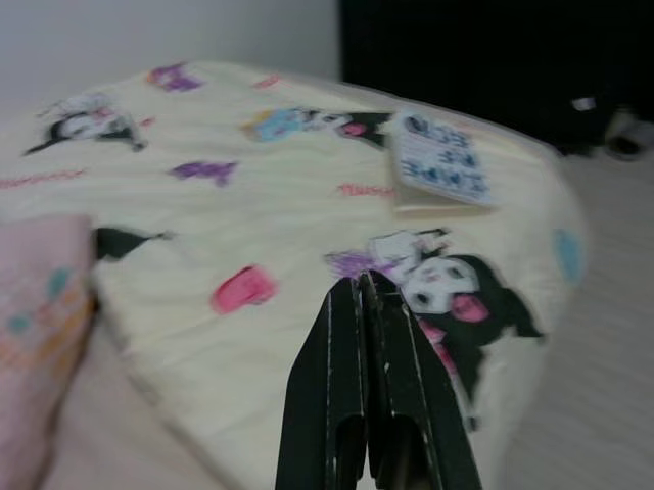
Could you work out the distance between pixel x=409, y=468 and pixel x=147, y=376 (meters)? 0.400 meters
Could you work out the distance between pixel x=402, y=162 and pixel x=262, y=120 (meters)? 0.323 meters
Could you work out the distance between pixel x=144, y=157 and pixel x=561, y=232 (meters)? 0.685 meters
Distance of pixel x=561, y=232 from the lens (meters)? 0.619 meters
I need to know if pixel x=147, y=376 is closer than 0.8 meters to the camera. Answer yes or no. yes
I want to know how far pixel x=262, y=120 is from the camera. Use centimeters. 80.1 centimeters
